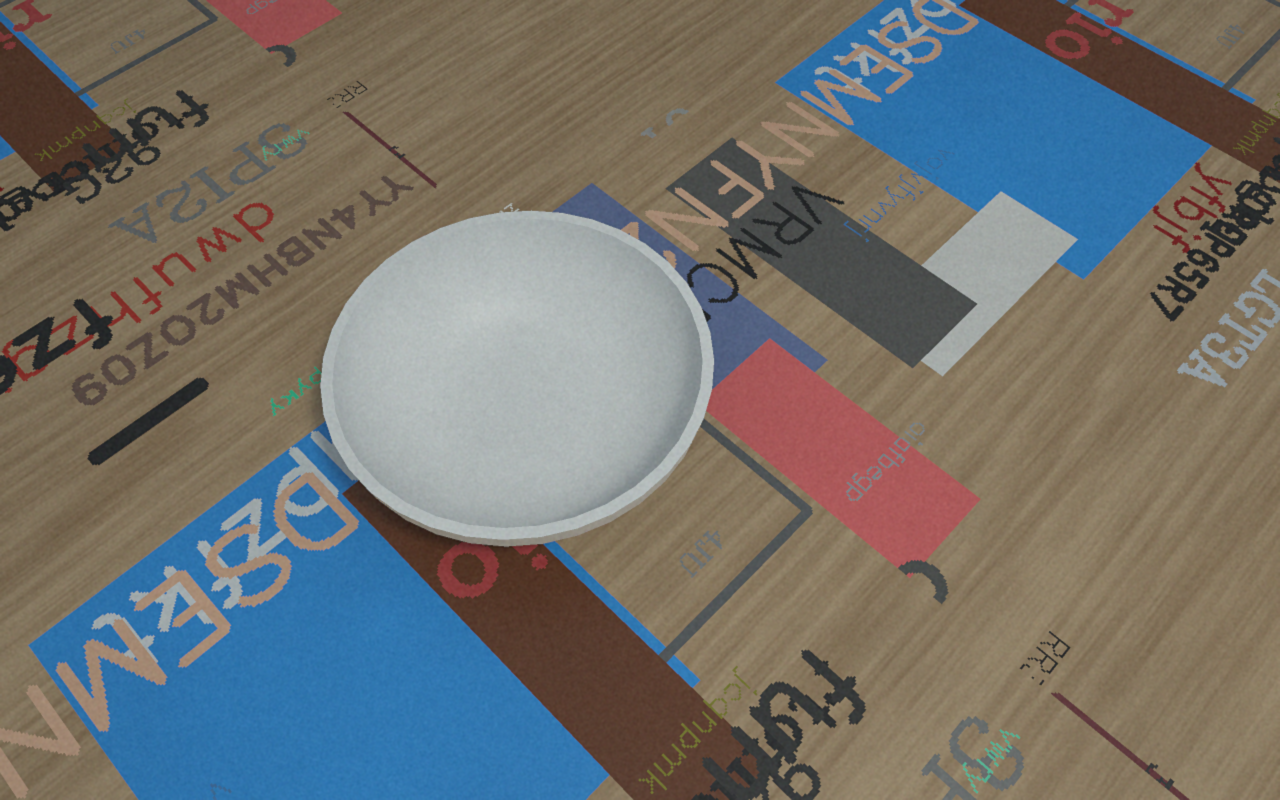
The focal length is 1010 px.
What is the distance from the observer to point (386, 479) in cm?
26.1

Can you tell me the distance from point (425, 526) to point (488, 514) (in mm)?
26

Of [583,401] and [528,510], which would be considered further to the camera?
[583,401]

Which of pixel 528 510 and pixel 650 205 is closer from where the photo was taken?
pixel 528 510

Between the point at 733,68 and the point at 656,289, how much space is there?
0.124 metres

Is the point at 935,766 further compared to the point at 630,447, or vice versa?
the point at 630,447

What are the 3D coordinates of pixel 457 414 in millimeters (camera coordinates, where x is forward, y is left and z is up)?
(288, 52, -4)

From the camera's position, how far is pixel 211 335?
30.7cm

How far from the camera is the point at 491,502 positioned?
0.272m

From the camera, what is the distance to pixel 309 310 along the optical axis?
31.2 centimetres

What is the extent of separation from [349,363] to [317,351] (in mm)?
36

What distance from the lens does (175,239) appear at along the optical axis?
1.072 feet

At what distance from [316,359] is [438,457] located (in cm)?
5.4

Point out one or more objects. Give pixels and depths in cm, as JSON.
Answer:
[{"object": "bowl", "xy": [517, 377], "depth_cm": 29.4}]

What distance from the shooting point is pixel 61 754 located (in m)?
0.243

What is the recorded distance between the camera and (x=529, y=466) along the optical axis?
0.279m

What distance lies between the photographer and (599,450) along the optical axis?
28.2cm

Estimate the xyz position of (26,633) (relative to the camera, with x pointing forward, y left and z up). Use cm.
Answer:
(25.9, 15.7, -6.0)
